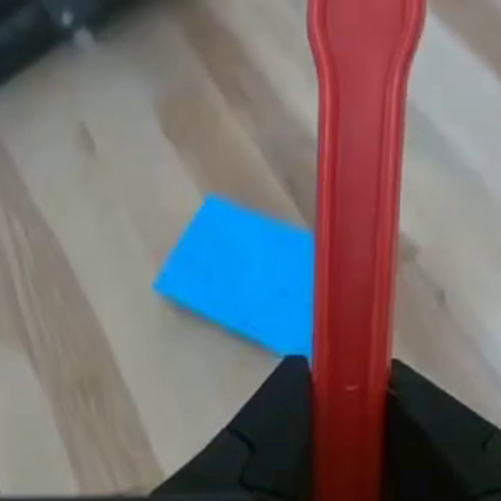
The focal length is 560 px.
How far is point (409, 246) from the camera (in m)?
0.291
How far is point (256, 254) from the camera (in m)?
0.298
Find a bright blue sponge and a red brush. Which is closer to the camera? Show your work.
Bright blue sponge: pixel (237, 272), depth ≈ 29.8 cm
Red brush: pixel (364, 0), depth ≈ 7.9 cm
Comparison: 7.9 < 29.8
Closer: red brush
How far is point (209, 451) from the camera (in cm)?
6.8
